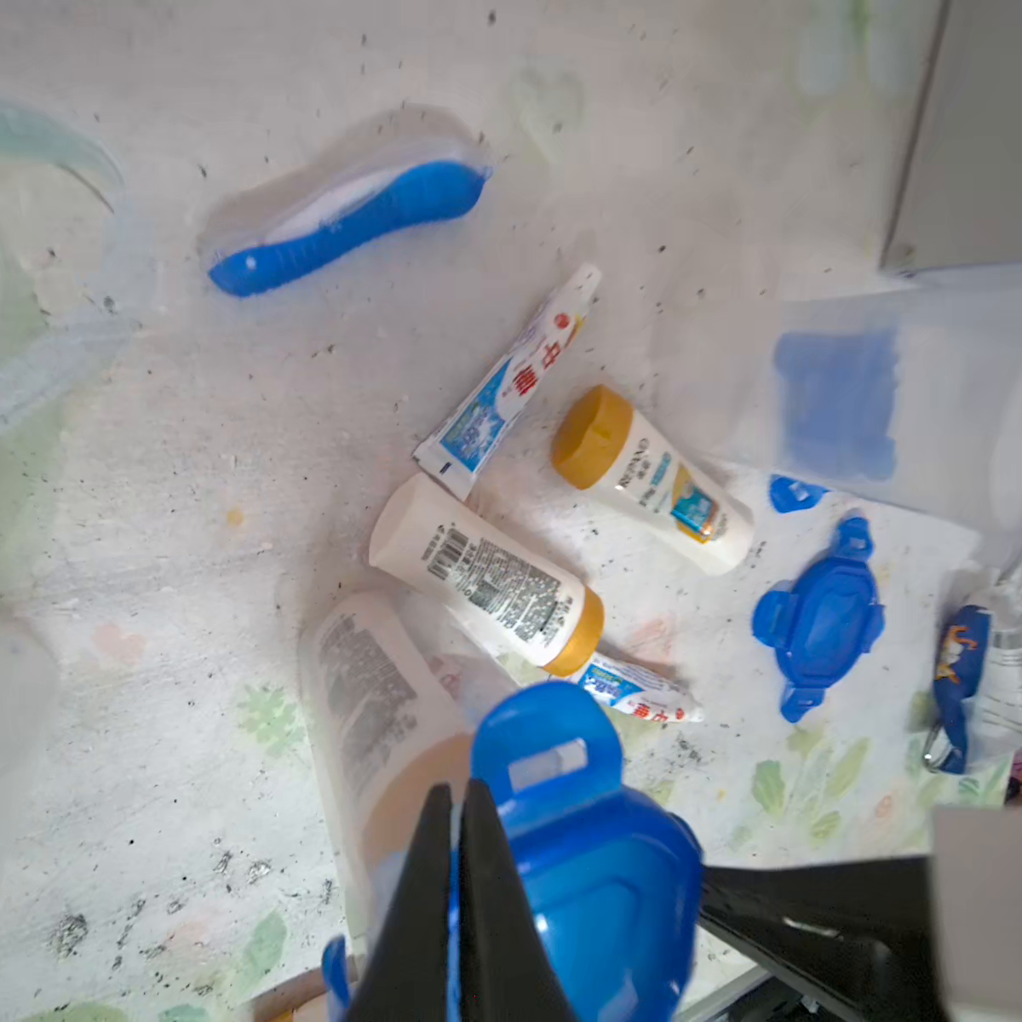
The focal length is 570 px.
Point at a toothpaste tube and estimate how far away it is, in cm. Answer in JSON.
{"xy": [456, 449], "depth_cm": 23.2}
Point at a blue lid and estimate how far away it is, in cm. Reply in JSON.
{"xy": [819, 622], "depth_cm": 35.9}
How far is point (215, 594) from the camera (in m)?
0.214
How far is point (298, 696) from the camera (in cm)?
23.6
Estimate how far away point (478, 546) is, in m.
0.230
